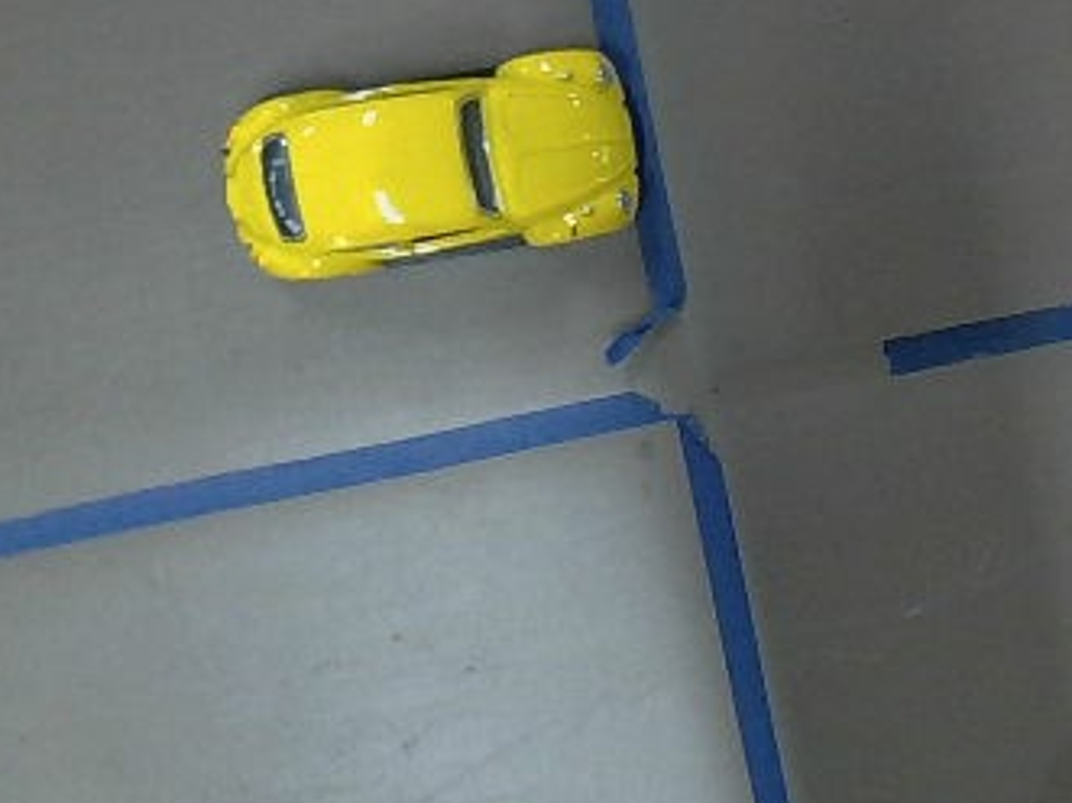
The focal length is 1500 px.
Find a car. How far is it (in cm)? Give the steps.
Location: (351, 182)
Edge pixels: (228, 201), (633, 134)
Size in pixels = sqrt((633 - 228)**2 + (201 - 134)**2) = 411 px
True size ~ 10.7 cm
Depth = focal length * true size / size in pixels = 1500 * 10.7 / 411 = 39.1 cm
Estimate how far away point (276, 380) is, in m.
0.42
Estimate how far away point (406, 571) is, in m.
0.44
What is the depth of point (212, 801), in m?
0.45
